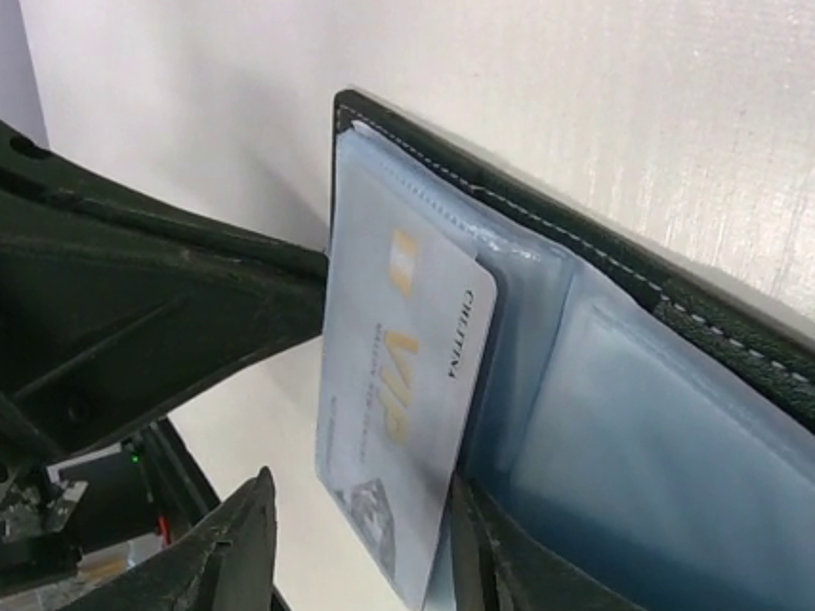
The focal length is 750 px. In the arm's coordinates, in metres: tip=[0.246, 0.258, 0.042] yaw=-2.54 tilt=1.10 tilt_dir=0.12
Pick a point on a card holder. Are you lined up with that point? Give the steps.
Card holder: at (682, 482)
Where the gripper would land if lowered straight down: (412, 478)
Error right in the picture ~ 0.058 m
Error up in the picture ~ 0.028 m
Picture right, in the arm's axes = (cos(yaw), sin(yaw)) = (cos(-2.54), sin(-2.54)) = (-0.824, -0.566)
Picture up, in the arm's axes = (-sin(yaw), cos(yaw)) = (0.566, -0.824)
Move = error right * picture right + error up * picture up = 0.058 * (-0.824, -0.566) + 0.028 * (0.566, -0.824) = (-0.032, -0.056) m
Goal = tip + move = (0.246, 0.258) + (-0.032, -0.056) = (0.214, 0.202) m
Length of the move = sqrt((-0.032)**2 + (-0.056)**2) = 0.064 m
Lined up (within 0.02 m)? 0.064 >= 0.02, so no
